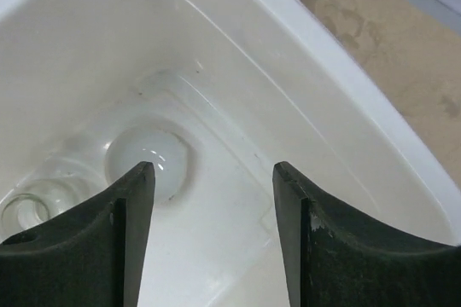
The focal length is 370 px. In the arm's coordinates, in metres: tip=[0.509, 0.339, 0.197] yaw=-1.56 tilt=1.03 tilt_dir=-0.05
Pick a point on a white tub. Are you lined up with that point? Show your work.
White tub: pixel (142, 32)
Spot straight below the gripper: (196, 173)
Gap right in the image ≈ -0.039 m
Gap up in the image ≈ 0.087 m
Image right, in the arm's axes = (cos(yaw), sin(yaw)) = (cos(-1.56), sin(-1.56)) = (0.011, -1.000)
Image up, in the arm's axes = (-sin(yaw), cos(yaw)) = (1.000, 0.011)
Move = gap right × image right + gap up × image up = -0.039 × (0.011, -1.000) + 0.087 × (1.000, 0.011) = (0.087, 0.040) m
Target = tip + move = (0.509, 0.339) + (0.087, 0.040) = (0.596, 0.379) m
Distance to move = √(0.087² + 0.040²) = 0.096 m
Lined up (within 0.02 m)? 0.096 ≥ 0.02, so no
